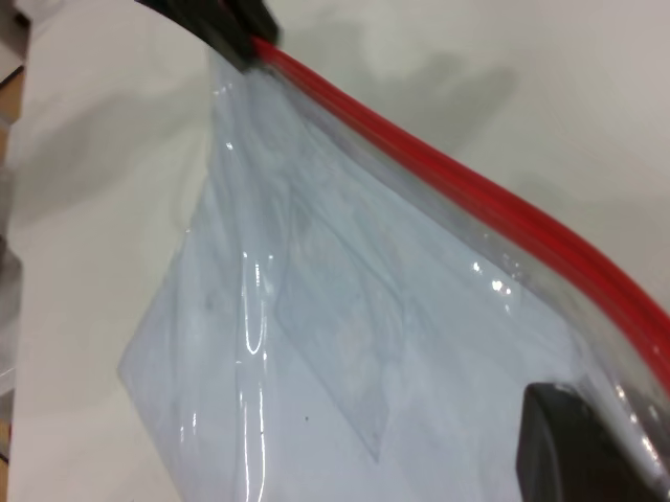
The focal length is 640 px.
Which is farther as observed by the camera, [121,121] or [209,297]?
[121,121]

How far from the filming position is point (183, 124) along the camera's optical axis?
482 millimetres

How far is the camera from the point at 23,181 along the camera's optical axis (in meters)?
0.582

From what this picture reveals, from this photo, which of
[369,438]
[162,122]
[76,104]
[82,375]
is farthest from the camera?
[76,104]

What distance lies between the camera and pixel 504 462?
0.224 meters

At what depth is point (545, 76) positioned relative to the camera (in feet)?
1.058

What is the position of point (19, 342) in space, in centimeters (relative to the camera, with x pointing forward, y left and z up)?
(47.3, 22.8, -6.4)

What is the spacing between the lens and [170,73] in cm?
52.7

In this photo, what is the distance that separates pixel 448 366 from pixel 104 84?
18.35 inches

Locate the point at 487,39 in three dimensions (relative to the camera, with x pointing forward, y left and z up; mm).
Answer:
(356, -87, 121)

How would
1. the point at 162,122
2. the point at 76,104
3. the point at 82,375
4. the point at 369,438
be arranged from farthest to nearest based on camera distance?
the point at 76,104 > the point at 162,122 > the point at 82,375 > the point at 369,438

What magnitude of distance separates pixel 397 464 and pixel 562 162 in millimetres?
156

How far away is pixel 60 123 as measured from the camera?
59.4cm

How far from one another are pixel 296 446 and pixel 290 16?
32.6 cm

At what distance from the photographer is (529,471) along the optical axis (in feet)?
0.407

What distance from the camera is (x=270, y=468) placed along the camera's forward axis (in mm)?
272

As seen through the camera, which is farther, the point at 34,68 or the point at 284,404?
the point at 34,68

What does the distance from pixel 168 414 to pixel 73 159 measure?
303 mm

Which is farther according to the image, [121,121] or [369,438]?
[121,121]

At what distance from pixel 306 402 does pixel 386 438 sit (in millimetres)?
43

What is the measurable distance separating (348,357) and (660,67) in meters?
0.193

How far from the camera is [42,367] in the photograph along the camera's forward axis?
1.452 ft

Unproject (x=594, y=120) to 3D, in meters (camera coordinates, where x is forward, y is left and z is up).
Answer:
(0.296, -0.122, 0.063)
